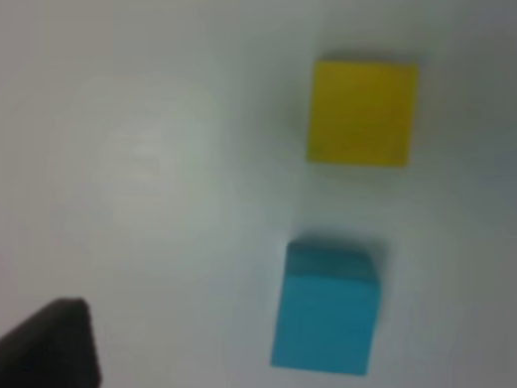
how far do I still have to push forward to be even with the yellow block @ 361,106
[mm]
Roughly 122 millimetres
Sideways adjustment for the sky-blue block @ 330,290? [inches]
0.4 inches right
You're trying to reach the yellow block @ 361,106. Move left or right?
Right
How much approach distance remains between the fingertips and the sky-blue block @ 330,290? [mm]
Roughly 105 millimetres
